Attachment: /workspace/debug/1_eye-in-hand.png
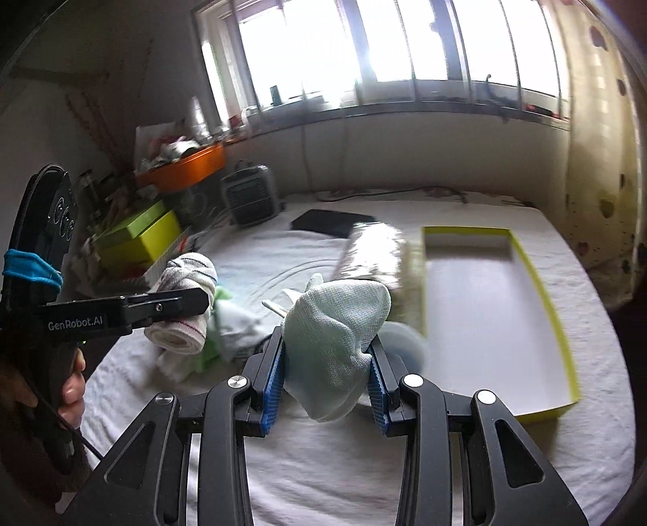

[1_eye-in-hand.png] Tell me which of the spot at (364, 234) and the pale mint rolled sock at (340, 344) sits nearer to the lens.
pale mint rolled sock at (340, 344)
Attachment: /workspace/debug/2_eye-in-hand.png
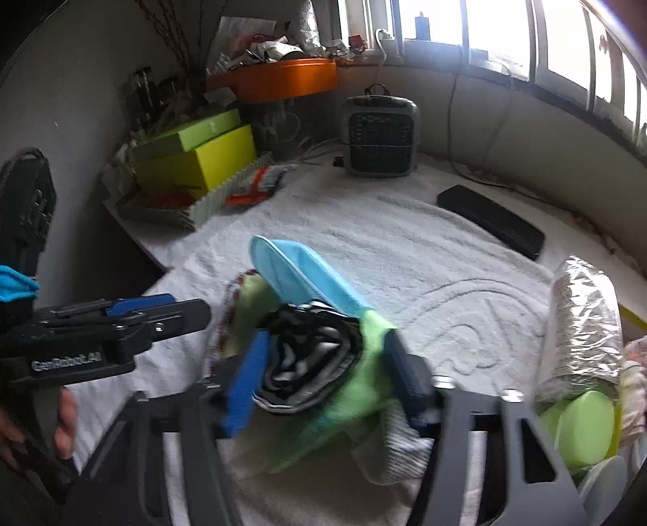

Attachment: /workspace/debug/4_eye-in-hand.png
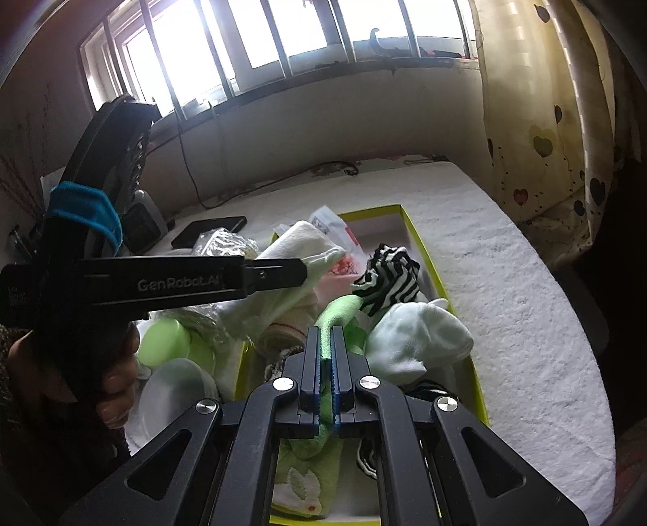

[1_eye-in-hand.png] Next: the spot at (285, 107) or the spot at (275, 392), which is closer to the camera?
spot at (275, 392)
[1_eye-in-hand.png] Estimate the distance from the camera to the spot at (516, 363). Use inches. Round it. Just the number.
7
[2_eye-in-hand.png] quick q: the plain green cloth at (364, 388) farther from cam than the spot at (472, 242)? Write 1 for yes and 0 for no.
0
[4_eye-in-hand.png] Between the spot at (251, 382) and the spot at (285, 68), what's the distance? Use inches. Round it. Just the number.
22
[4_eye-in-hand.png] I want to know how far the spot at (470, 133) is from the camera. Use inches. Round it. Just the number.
16
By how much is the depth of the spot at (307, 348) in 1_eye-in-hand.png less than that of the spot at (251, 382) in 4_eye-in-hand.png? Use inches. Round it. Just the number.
3
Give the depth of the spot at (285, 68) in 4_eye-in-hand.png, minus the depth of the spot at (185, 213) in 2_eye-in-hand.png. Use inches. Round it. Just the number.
3
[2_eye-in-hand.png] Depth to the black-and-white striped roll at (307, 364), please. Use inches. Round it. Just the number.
4
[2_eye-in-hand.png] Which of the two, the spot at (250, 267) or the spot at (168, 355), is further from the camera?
spot at (250, 267)
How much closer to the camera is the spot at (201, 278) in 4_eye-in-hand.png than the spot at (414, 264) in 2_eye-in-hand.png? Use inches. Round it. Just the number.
6
